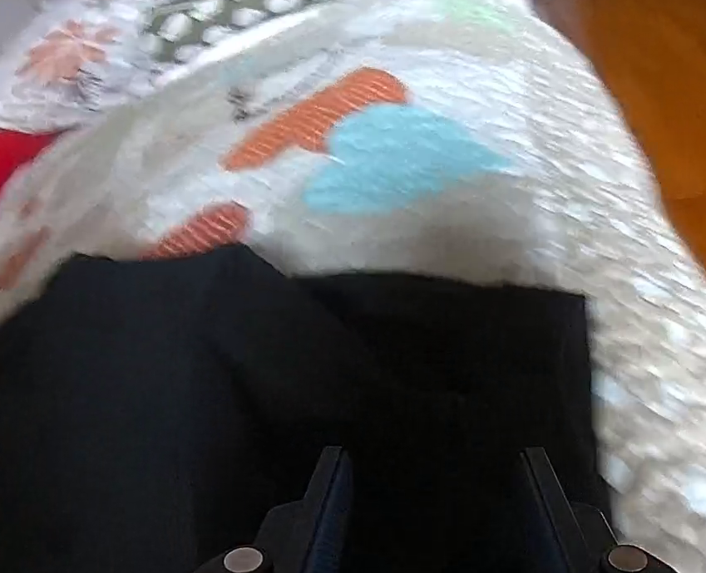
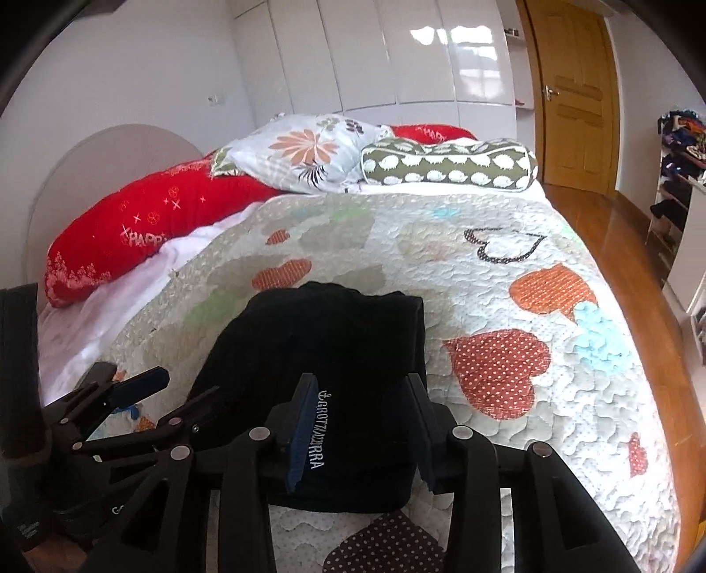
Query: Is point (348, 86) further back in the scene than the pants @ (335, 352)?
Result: Yes
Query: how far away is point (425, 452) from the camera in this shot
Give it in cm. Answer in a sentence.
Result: Point (425, 452) has a depth from the camera of 7.4 centimetres.
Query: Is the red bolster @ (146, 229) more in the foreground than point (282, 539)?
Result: No
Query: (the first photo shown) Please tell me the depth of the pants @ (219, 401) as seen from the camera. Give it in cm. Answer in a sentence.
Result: The pants @ (219, 401) are at a depth of 16.1 centimetres.
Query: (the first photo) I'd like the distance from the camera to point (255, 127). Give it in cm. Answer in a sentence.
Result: Point (255, 127) lies at roughly 33.0 centimetres from the camera.
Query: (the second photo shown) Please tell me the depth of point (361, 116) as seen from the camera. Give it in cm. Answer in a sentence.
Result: The distance from the camera to point (361, 116) is 167.0 centimetres.
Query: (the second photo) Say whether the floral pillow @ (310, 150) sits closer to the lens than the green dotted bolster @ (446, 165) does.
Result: No
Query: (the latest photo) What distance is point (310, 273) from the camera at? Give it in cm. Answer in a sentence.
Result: The image puts point (310, 273) at a depth of 36.5 centimetres.
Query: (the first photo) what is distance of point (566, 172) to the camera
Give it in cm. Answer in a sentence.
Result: Measured from the camera, point (566, 172) is 23.5 centimetres away.
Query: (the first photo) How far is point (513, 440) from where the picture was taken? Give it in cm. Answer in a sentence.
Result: Point (513, 440) appears at a camera distance of 12.5 centimetres.
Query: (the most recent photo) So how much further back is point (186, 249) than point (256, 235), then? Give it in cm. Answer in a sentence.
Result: Point (186, 249) is more remote from the camera than point (256, 235) by 7.9 centimetres.
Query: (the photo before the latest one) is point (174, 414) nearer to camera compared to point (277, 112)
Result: Yes
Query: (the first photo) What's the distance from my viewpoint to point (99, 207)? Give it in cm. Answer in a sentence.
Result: In camera coordinates, point (99, 207) has a depth of 40.4 centimetres.
